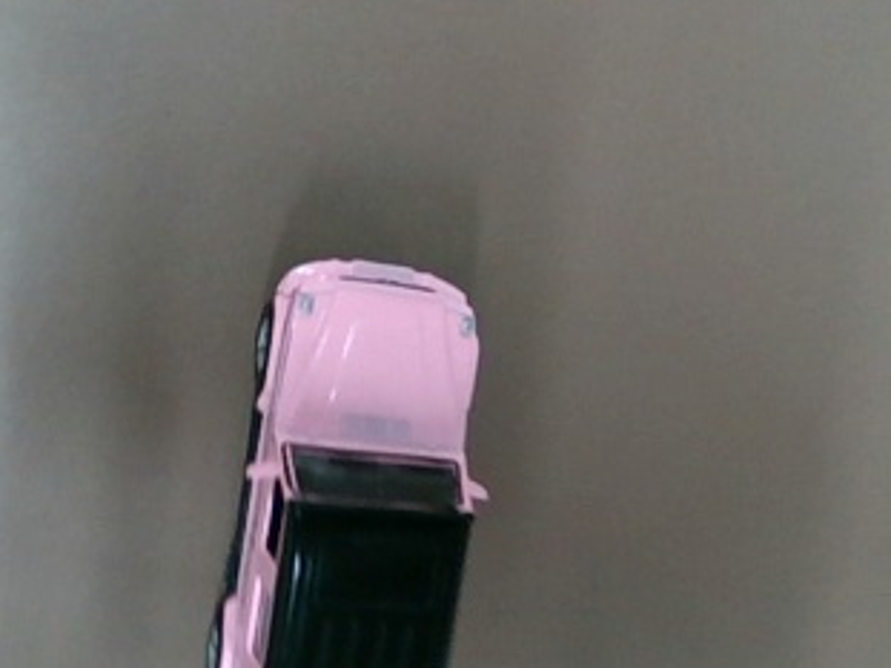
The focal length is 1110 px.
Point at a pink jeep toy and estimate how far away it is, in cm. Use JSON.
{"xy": [330, 635], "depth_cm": 24.4}
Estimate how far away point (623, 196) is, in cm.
30.4
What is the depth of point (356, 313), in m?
0.268
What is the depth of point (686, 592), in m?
0.325
